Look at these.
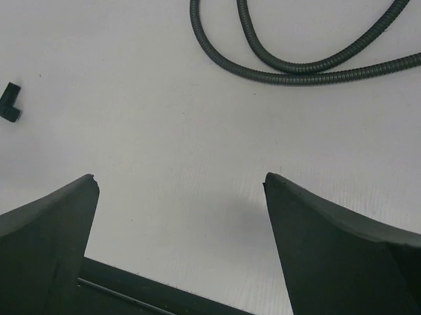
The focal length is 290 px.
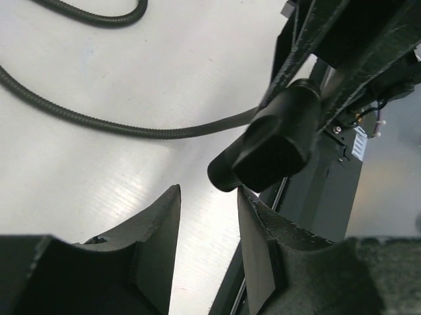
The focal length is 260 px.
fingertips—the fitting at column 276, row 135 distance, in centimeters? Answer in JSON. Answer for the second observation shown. {"result_cm": 7.8}
